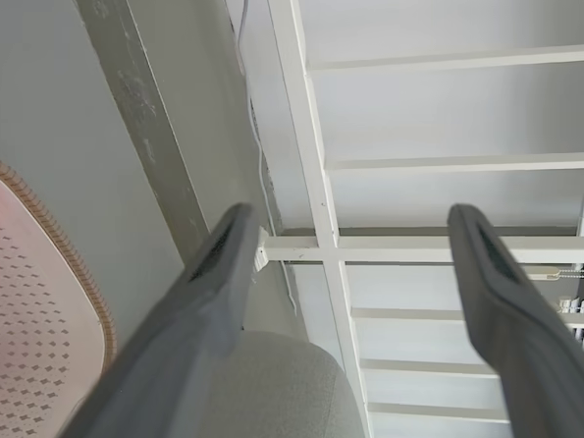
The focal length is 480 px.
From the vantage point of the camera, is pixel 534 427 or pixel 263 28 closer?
pixel 534 427

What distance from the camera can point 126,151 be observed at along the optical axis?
755 millimetres

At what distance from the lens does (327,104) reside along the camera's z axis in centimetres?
107.1

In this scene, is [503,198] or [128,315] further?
[503,198]

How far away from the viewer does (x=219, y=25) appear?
35.00 inches

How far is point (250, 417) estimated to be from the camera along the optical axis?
645 mm

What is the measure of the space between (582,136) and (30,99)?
39.86 inches

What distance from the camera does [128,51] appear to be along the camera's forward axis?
67.6 centimetres

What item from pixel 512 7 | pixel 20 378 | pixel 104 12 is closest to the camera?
pixel 20 378

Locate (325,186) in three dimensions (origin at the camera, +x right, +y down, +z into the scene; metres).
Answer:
(0.063, -0.062, 0.896)

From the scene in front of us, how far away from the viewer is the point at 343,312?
1097mm

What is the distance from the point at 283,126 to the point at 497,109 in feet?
1.545

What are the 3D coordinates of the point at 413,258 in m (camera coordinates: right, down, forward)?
(0.248, 0.081, 0.965)

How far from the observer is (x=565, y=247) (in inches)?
34.65

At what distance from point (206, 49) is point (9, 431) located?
2.064 ft

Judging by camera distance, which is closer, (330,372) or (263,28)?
(330,372)

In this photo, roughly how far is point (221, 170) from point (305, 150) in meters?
0.163

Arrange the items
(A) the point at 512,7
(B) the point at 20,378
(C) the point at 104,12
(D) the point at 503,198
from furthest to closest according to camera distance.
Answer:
(D) the point at 503,198 → (A) the point at 512,7 → (C) the point at 104,12 → (B) the point at 20,378

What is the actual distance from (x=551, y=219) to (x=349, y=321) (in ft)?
1.756

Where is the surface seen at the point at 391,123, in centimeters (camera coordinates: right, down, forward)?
(22.5, -21.8, 106.9)

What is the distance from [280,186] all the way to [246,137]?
20.1cm

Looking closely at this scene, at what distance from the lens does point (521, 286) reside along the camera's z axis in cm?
7.7

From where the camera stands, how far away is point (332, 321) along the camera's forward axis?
4.640 ft
